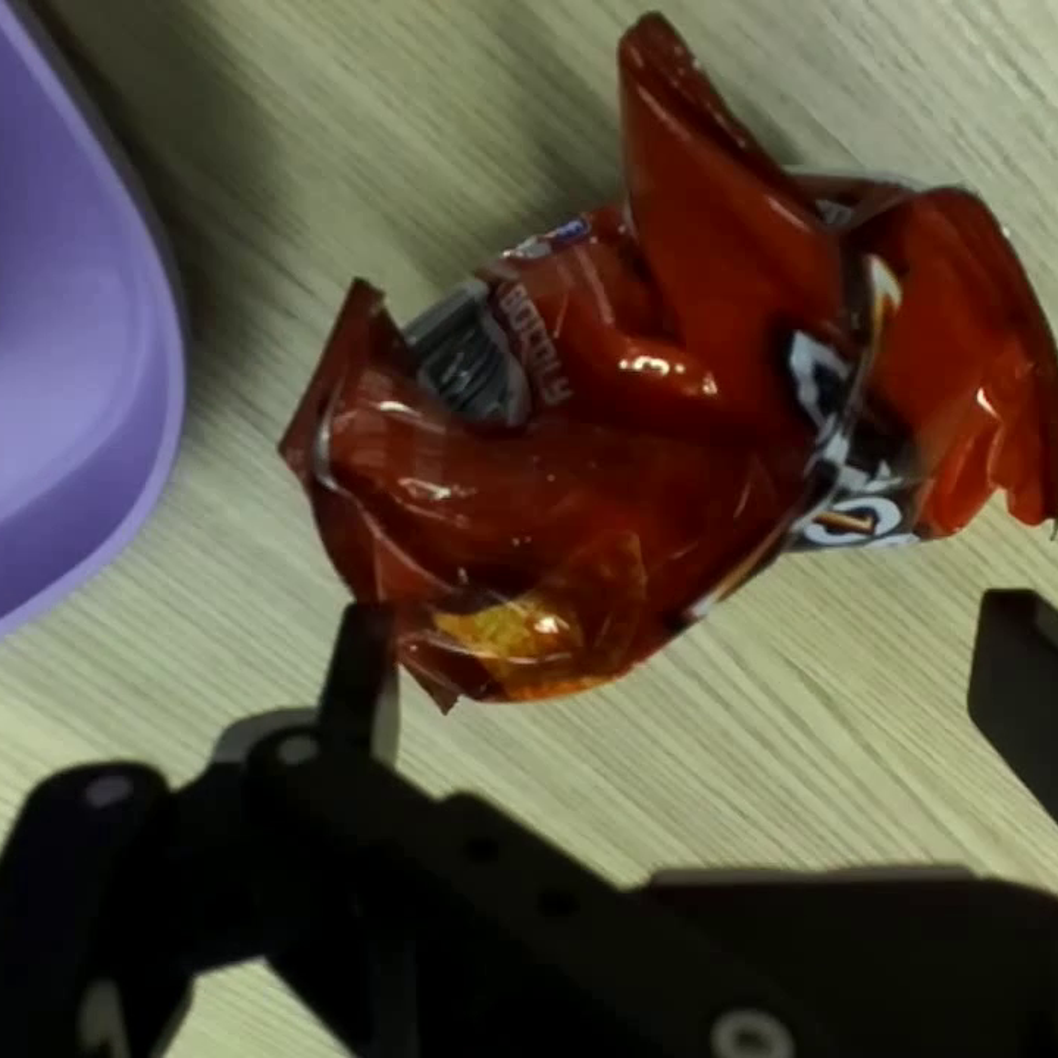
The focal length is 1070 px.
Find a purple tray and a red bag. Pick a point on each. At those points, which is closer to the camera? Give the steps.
Purple tray: pixel (19, 500), depth ≈ 23.9 cm
Red bag: pixel (563, 485), depth ≈ 17.0 cm
Depths: 17.0 < 23.9
Answer: red bag
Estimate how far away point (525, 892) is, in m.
0.084
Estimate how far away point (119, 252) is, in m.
0.210
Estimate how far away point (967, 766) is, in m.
0.265
